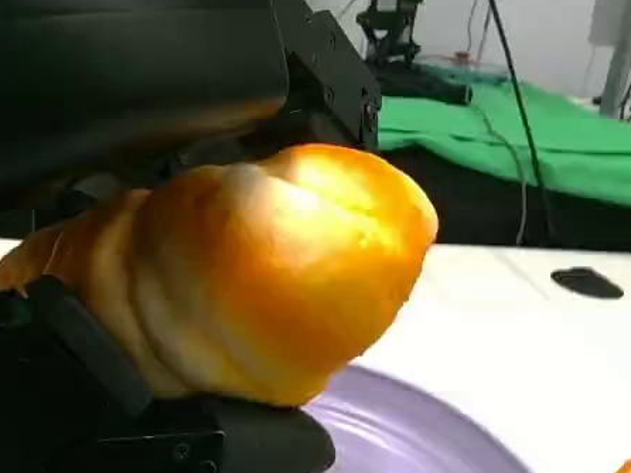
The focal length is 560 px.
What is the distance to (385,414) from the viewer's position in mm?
252

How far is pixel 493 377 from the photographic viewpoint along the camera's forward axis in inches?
12.67

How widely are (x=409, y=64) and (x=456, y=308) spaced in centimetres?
65.6

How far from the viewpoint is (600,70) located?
1613mm

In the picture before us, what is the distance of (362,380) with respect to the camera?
0.262 m

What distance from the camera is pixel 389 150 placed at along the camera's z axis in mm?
510

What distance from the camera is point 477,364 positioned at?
0.332 m

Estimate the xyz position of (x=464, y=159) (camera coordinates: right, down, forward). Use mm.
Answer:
(135, -70, 512)

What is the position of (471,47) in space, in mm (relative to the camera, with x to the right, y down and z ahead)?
(442, -538, 1613)

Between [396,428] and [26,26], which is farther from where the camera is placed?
[396,428]

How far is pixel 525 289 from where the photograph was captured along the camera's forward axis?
0.451 m

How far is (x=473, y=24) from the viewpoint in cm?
159.4

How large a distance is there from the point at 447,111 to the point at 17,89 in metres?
0.671

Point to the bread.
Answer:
(249, 269)

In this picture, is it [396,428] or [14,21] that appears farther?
[396,428]

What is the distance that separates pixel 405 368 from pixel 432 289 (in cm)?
12.2

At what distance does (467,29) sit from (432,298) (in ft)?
4.533
